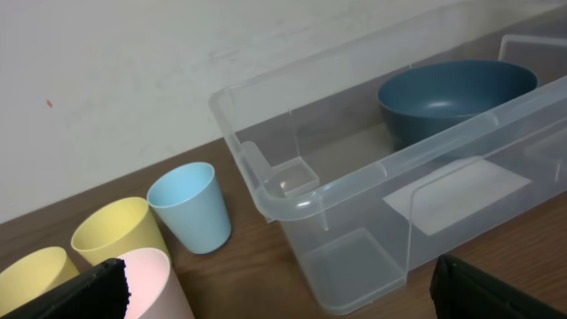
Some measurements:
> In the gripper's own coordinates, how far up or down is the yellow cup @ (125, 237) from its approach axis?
down 12.0 centimeters
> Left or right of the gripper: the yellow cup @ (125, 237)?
left
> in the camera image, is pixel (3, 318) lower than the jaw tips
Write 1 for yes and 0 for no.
1
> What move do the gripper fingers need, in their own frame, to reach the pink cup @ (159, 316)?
left 7.7 centimeters, down 12.0 centimeters, forward 7.8 centimeters
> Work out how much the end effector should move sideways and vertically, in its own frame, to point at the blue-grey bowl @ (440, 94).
right 23.7 centimeters, down 4.2 centimeters
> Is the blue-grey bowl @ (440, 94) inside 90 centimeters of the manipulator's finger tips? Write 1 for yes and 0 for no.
1
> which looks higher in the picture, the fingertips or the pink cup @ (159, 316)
the fingertips
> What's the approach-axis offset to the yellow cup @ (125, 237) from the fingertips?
about 16.0 centimeters
